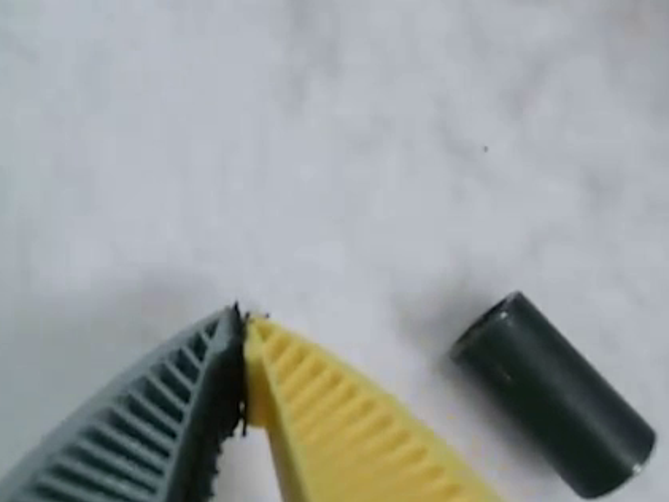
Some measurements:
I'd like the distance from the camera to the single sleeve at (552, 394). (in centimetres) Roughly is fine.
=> About 13 centimetres
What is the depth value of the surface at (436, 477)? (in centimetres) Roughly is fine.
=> About 9 centimetres
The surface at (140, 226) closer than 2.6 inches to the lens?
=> No
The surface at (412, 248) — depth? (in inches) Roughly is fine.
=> About 6 inches
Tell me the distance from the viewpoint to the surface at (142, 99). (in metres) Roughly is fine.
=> About 0.15 metres
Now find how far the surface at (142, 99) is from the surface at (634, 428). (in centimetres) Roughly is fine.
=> About 11 centimetres
